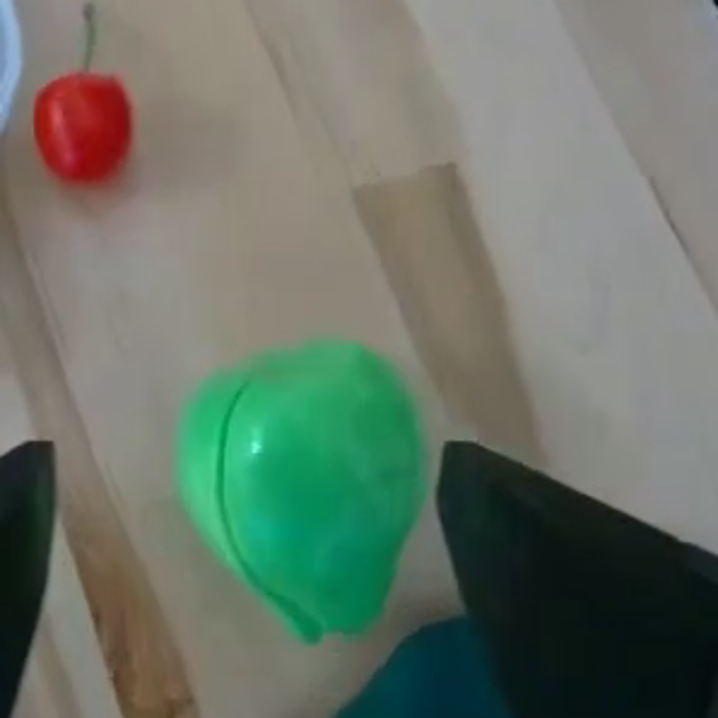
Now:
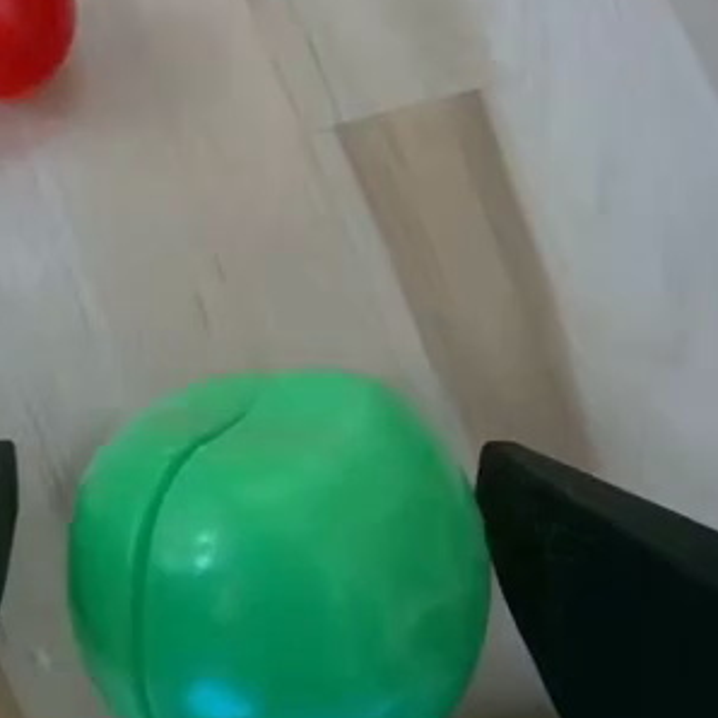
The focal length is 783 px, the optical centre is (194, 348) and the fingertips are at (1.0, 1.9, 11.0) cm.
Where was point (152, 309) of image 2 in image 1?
[224, 310]
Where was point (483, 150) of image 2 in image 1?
[457, 204]
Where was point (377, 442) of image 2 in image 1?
[355, 375]
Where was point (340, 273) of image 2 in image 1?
[352, 287]
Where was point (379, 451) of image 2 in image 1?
[355, 379]
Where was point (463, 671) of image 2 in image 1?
[412, 503]
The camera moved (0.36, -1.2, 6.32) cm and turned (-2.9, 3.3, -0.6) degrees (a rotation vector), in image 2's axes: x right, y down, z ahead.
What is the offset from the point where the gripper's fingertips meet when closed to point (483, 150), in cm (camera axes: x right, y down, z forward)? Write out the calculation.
In image 1: (457, 204)
Lens distortion: small
With the camera's turn undone = (457, 204) rotated by (2.9, -3.3, 0.6) degrees = (412, 168)
Shift in x = 412 - 483 = -71 px
Pixels from centre = 412 - 194 = 218 px
Depth = (focal length * move right - pixels from centre * move ahead) / shift = (783 * 0.36 - 218 * 6.32) / (-71) = (281.88 - 1377.76) / (-71) = -1095.88 / (-71) = 15.4 cm
Right of the camera = (x - centre x) * depth / focal length = (483 - 194) * 15.4 / 783 = 5.7 cm
Down from the camera = (y - centre y) * depth / focal length = (150 - 348) * 15.4 / 783 = -3.9 cm
From the fingertips = (right, down, depth) - fingertips = (5.7, -3.9, 15.4) - (1.0, 1.9, 11.0) = (4.7, -5.8, 4.4) cm
Between the fingers? no
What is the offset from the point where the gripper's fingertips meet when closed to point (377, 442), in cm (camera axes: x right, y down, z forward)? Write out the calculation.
In image 1: (355, 375)
Lens distortion: small
With the camera's turn undone = (355, 375) rotated by (2.9, -3.3, 0.6) degrees = (308, 337)
Shift in y = 337 - 442 = -105 px
Pixels from centre = 337 - 348 = -11 px
Depth = (focal length * move down - pixels from centre * move ahead) / shift = (783 * (-1.2) - (-11) * 6.32) / (-105) = (-939.6 - (-69.52)) / (-105) = -870.08 / (-105) = 8.3 cm
Right of the camera = (x - centre x) * depth / focal length = (377 - 194) * 8.3 / 783 = 1.9 cm
Down from the camera = (y - centre y) * depth / focal length = (442 - 348) * 8.3 / 783 = 1.0 cm
From the fingertips = (right, down, depth) - fingertips = (1.9, 1.0, 8.3) - (1.0, 1.9, 11.0) = (0.9, -0.9, -2.7) cm
Between the fingers? maybe
